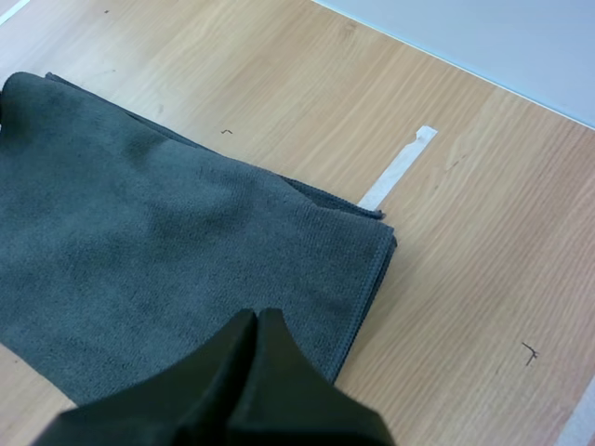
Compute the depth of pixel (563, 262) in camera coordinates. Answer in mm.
I'd say 217 millimetres.
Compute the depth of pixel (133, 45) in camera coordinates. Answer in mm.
I'd say 343 millimetres.
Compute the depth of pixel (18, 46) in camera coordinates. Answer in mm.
I'd say 369 millimetres.
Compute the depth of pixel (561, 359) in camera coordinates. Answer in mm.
I'd say 200 millimetres.
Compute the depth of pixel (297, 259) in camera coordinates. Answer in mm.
I'd say 229 millimetres.
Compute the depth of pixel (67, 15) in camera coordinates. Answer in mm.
I'd say 375 millimetres.
